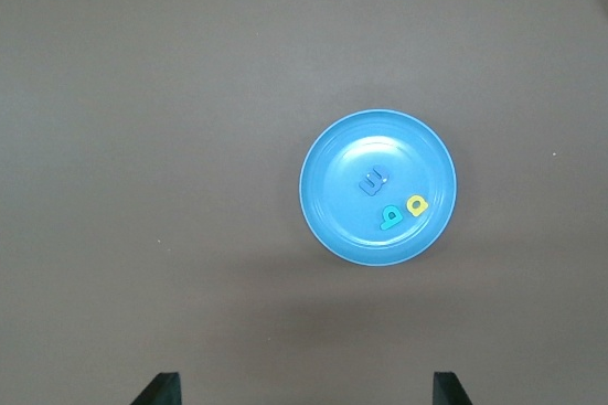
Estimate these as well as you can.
> Looking at the image, how far left or right of the fingertips is the blue plate located at <377, 176>? No need to be exact.
Estimate: 6 centimeters to the right.
> If the gripper moves 94 centimeters in the direction it points, is it still short of the blue plate located at <377, 176>, or not? True or false?
false
> From the end effector's own viewpoint, up or down to point at the blue plate located at <377, 176>?
Shift up, then it points at the blue plate located at <377, 176>.
